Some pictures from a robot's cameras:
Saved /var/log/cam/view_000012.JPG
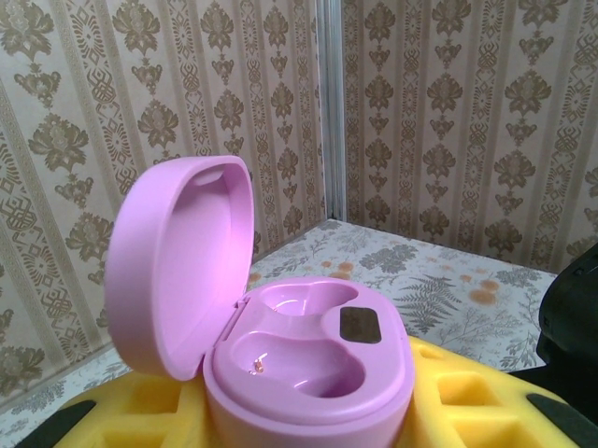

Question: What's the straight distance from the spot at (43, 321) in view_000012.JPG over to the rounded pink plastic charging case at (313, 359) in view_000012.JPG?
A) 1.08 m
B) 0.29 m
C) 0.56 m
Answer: C

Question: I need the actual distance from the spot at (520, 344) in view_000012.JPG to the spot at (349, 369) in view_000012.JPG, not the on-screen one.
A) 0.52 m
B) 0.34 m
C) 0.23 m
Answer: A

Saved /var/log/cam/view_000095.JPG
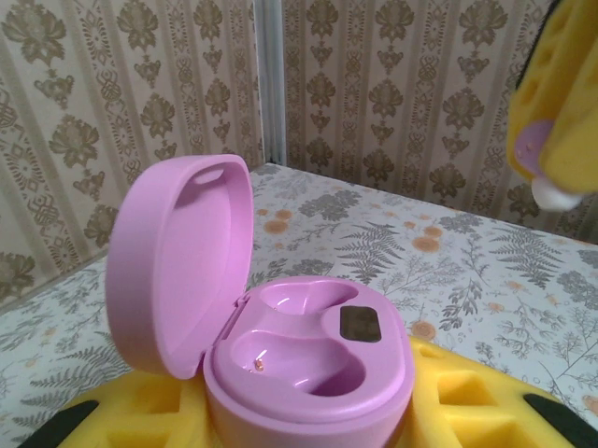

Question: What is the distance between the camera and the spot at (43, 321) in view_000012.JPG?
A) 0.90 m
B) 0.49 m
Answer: B

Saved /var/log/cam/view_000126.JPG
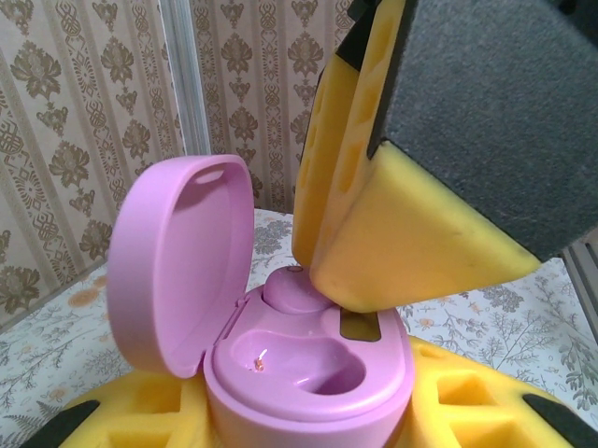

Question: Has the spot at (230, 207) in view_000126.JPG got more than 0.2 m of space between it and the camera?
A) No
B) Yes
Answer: A

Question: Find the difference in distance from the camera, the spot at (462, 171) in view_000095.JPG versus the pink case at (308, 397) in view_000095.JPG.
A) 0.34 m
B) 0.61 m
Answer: B

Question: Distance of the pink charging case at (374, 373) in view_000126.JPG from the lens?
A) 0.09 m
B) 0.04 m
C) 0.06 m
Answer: C

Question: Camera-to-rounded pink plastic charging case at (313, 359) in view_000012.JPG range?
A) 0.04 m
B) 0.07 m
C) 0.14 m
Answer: B

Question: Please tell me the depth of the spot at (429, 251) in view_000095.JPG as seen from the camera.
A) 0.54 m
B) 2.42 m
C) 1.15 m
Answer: A

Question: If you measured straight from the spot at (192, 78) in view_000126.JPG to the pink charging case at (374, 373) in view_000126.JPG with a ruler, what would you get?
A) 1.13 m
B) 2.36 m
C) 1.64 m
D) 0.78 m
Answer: D

